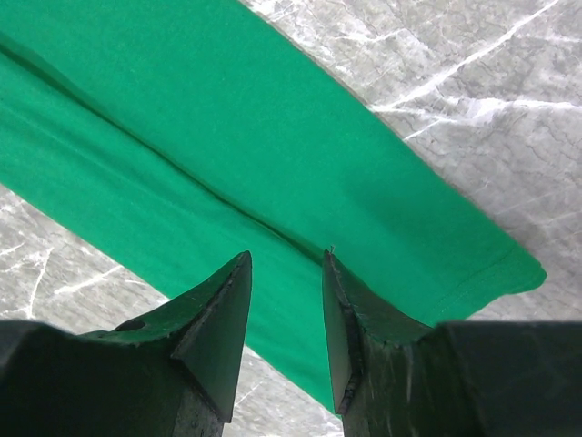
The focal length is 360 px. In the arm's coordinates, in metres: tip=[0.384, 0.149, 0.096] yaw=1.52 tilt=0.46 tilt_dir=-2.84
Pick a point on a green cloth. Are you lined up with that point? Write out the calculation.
Green cloth: pixel (170, 129)
Spot straight below the gripper: (313, 190)
Gap right in the picture ≈ -0.089 m
Gap up in the picture ≈ 0.035 m
Picture right, in the arm's axes = (cos(yaw), sin(yaw)) = (cos(1.52), sin(1.52)) = (0.051, 0.999)
Picture up, in the arm's axes = (-sin(yaw), cos(yaw)) = (-0.999, 0.051)
Move = gap right × picture right + gap up × picture up = -0.089 × (0.051, 0.999) + 0.035 × (-0.999, 0.051) = (-0.040, -0.087) m
New position = tip + move = (0.384, 0.149) + (-0.040, -0.087) = (0.344, 0.062) m
Distance to move = √((-0.040)² + (-0.087)²) = 0.096 m
Lined up (within 0.02 m)? 0.096 ≥ 0.02, so no
